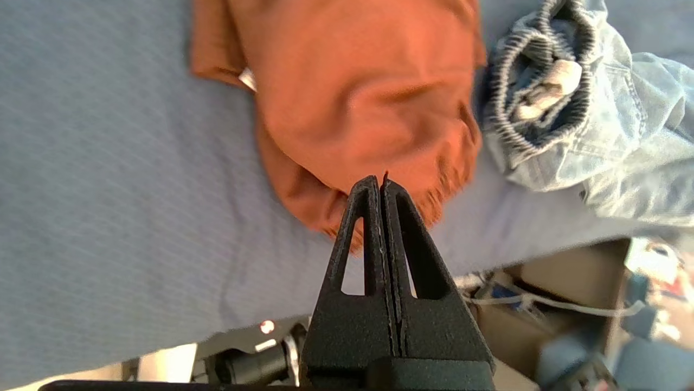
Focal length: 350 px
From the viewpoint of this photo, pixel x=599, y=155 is 0.409 m away.
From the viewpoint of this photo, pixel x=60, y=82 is 0.185 m away.
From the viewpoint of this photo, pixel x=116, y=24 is 0.190 m away.
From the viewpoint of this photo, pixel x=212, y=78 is 0.225 m away.
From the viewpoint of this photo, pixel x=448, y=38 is 0.285 m away.
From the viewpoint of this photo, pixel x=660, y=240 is 1.177 m away.
